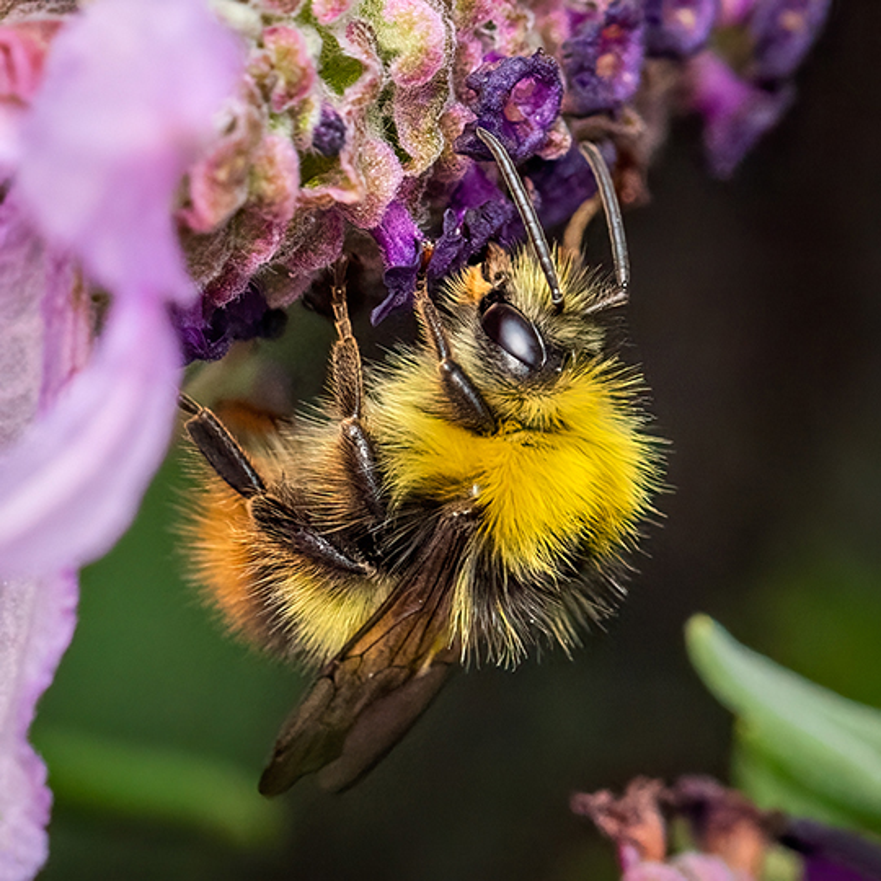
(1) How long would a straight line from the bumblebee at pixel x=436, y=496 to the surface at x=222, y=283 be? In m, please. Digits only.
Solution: 0.010
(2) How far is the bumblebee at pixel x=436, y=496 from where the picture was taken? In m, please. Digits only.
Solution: 0.067
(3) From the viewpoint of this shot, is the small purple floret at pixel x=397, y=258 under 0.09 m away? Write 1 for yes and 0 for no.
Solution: 1
